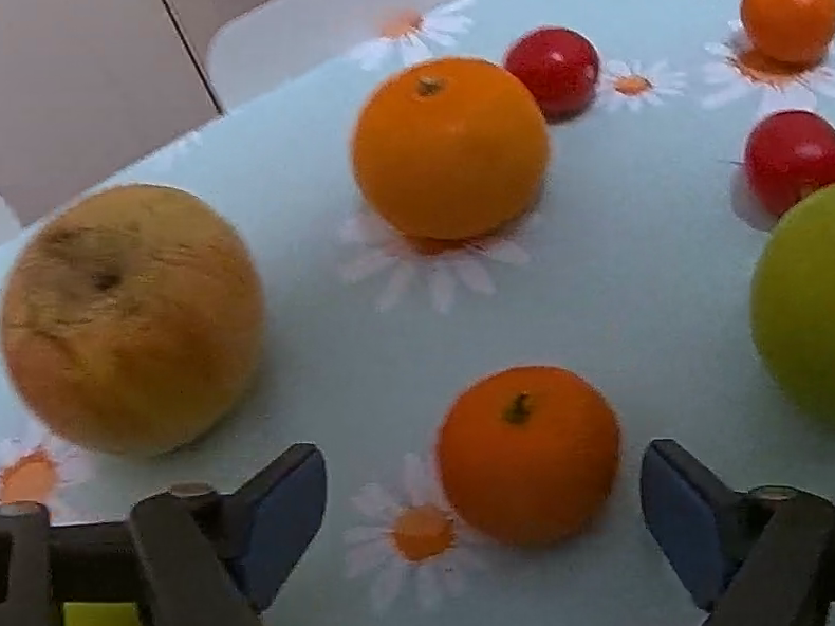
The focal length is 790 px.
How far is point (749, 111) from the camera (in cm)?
24.9
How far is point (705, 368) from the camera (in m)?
0.187
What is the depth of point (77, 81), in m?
1.057
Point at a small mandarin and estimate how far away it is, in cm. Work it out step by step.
Position in the image: (527, 454)
Opposite edges: (434, 458), (619, 458)
Size in pixels = 619 - 434 = 185 px
Real size ~ 3.8 cm
Distance = focal length * real size / size in pixels = 790 * 3.8 / 185 = 16.2 cm
